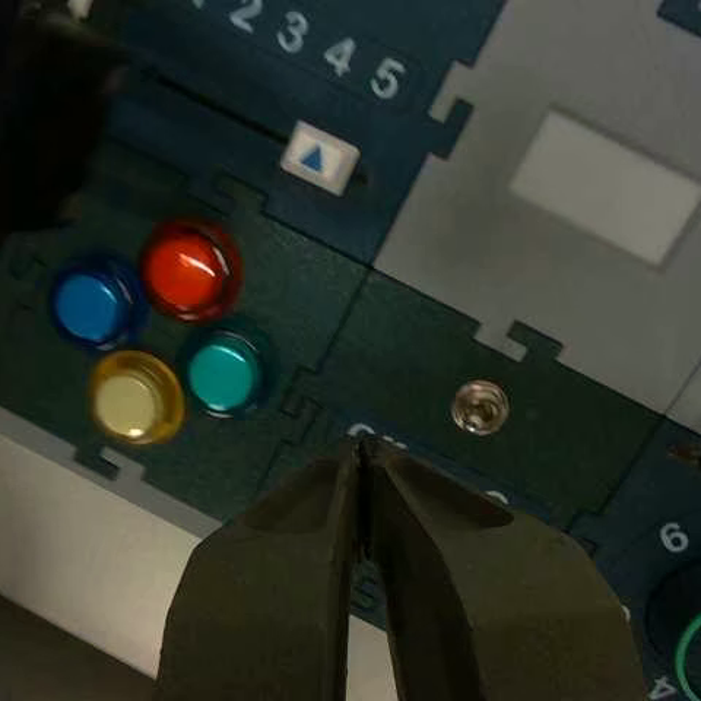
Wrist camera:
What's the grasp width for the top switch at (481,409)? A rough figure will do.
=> ~2 cm
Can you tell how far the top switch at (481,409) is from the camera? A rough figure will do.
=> ~20 cm
